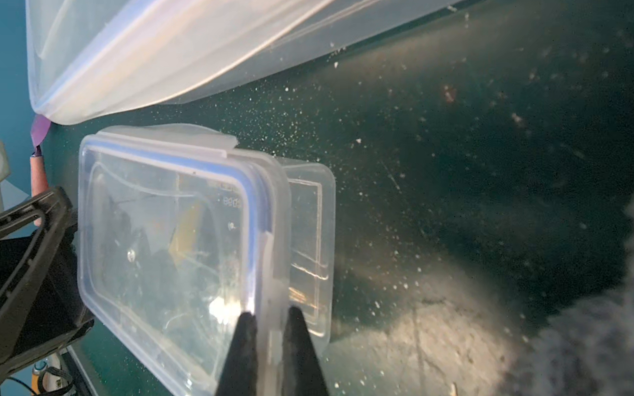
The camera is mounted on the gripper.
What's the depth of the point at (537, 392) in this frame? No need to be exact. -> 4 inches.
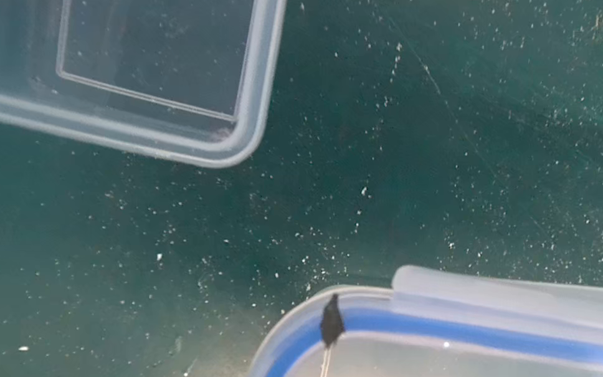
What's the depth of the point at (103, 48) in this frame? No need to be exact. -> 6 inches.
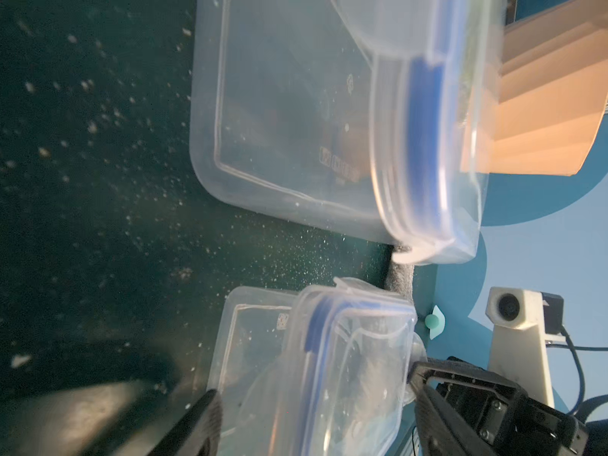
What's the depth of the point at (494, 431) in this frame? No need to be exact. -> 6 inches.
